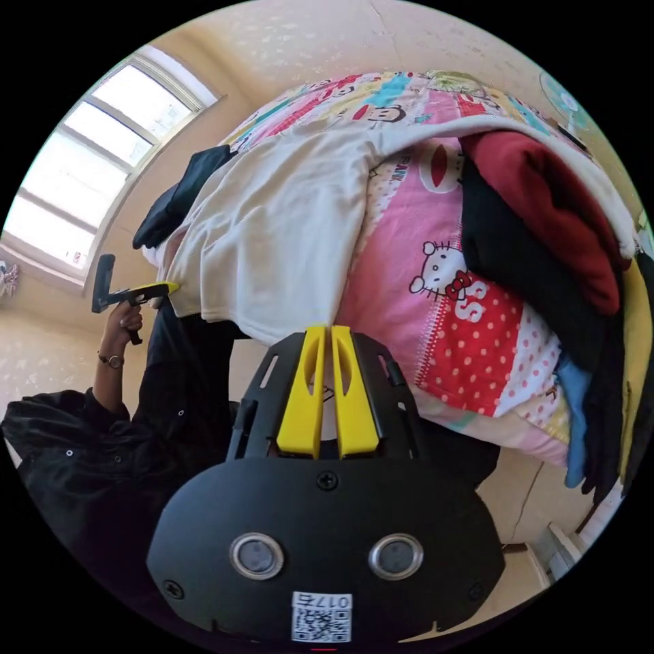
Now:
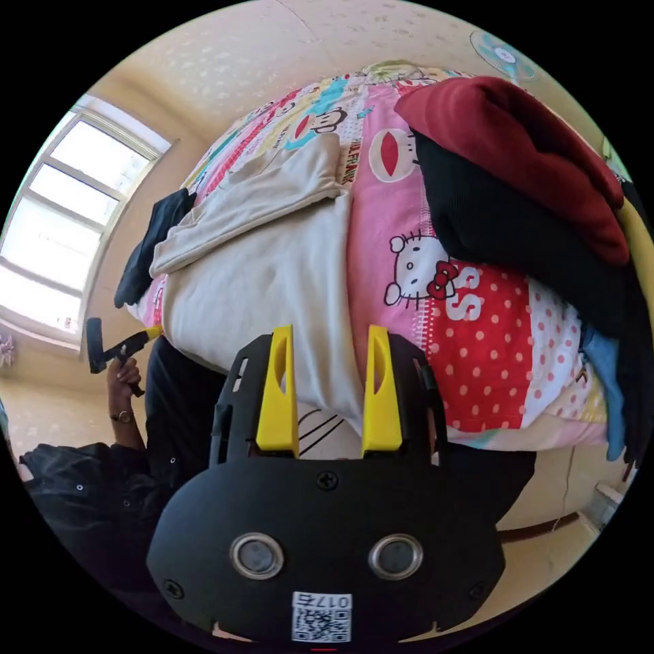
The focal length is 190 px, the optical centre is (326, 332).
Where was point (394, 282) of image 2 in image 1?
[420, 276]
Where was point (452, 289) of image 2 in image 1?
[463, 294]
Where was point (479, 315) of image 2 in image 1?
[478, 320]
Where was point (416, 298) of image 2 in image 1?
[436, 292]
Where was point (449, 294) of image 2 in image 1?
[460, 298]
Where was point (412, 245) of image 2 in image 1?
[440, 252]
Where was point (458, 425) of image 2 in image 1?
[446, 399]
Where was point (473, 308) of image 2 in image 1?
[475, 313]
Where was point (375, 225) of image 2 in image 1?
[413, 227]
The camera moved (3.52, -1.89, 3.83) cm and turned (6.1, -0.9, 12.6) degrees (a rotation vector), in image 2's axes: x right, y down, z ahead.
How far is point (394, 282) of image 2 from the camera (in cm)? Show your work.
Match in image 1: (420, 276)
Lens distortion: too large to triangulate
Estimated depth ≈ 17.2 cm
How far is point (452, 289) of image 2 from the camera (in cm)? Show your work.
Match in image 1: (463, 294)
Lens distortion: too large to triangulate
Estimated depth ≈ 14.8 cm
